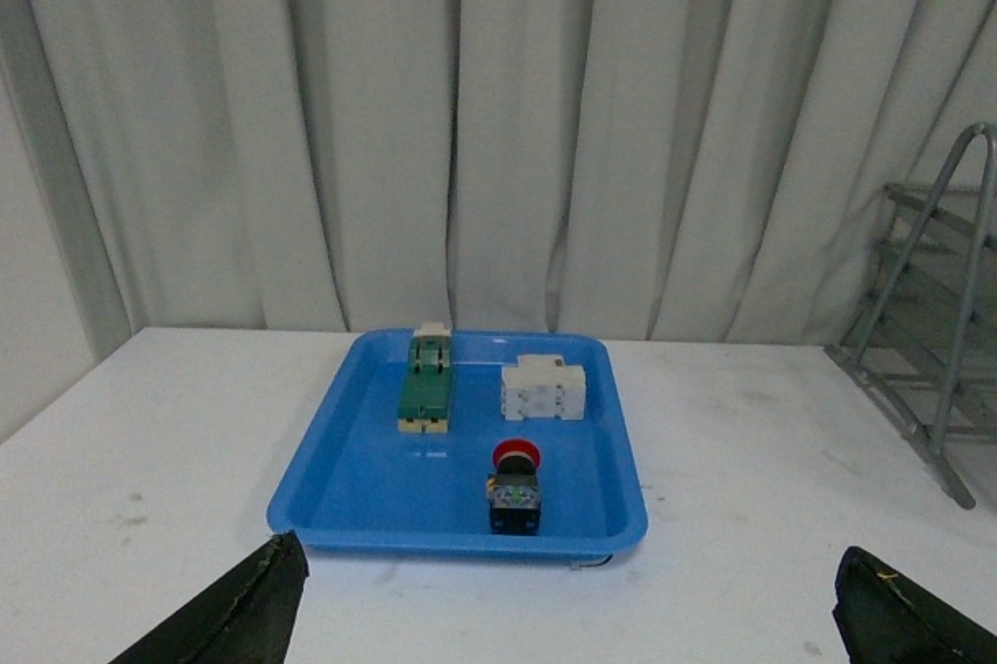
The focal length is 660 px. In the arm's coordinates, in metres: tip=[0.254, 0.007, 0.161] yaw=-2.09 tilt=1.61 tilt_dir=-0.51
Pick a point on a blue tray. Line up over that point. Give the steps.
Blue tray: at (377, 492)
Where the gripper would land: below the picture
Gap right in the picture ~ -0.100 m
Gap up in the picture ~ 0.342 m
Picture right, in the arm's axes = (cos(yaw), sin(yaw)) = (cos(-2.09), sin(-2.09)) = (-0.496, -0.868)
Picture up, in the arm's axes = (-sin(yaw), cos(yaw)) = (0.868, -0.496)
Move = gap right * picture right + gap up * picture up = -0.100 * (-0.496, -0.868) + 0.342 * (0.868, -0.496) = (0.346, -0.083) m
New position = tip + move = (0.254, 0.007) + (0.346, -0.083) = (0.600, -0.076) m
Length of the move = sqrt(0.346**2 + (-0.083)**2) = 0.356 m
Lined up before moving (within 0.02 m)? 0.356 >= 0.02, so no
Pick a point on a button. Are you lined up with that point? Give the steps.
Button: at (512, 486)
Where the gripper would land: below the picture
Gap right in the picture ~ 0.004 m
Gap up in the picture ~ 0.309 m
Picture right, in the arm's axes = (cos(yaw), sin(yaw)) = (cos(-2.09), sin(-2.09)) = (-0.496, -0.868)
Picture up, in the arm's axes = (-sin(yaw), cos(yaw)) = (0.868, -0.496)
Move = gap right * picture right + gap up * picture up = 0.004 * (-0.496, -0.868) + 0.309 * (0.868, -0.496) = (0.266, -0.157) m
New position = tip + move = (0.254, 0.007) + (0.266, -0.157) = (0.520, -0.150) m
Length of the move = sqrt(0.266**2 + (-0.157)**2) = 0.309 m
Lined up (within 0.02 m)? 0.309 >= 0.02, so no
